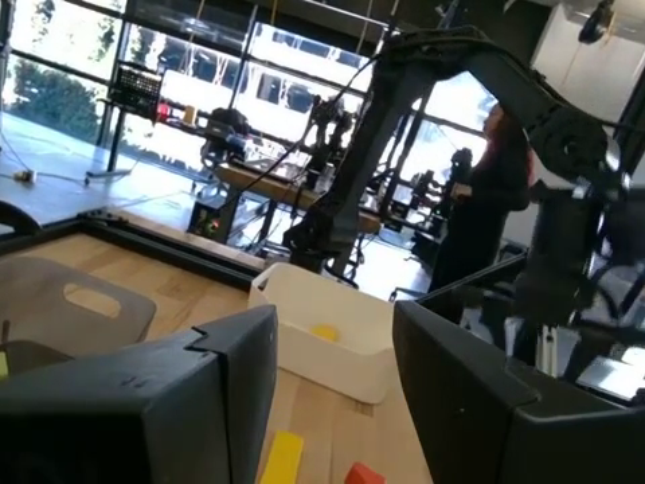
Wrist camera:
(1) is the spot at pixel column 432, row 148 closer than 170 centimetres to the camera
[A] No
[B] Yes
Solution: [A]
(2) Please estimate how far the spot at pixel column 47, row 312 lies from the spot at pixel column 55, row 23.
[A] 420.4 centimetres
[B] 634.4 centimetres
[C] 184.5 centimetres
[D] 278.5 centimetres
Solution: [A]
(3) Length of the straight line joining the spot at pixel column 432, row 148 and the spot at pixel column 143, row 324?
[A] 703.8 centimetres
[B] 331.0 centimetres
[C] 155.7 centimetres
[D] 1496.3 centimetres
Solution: [B]
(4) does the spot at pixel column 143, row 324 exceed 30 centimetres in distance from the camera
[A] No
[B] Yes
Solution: [B]
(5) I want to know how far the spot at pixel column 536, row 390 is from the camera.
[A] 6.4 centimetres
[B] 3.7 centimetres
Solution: [A]
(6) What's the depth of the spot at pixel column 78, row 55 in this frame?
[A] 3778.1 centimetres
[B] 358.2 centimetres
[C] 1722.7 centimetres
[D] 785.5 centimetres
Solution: [B]
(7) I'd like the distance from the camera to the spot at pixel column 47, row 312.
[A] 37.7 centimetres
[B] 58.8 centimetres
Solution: [A]
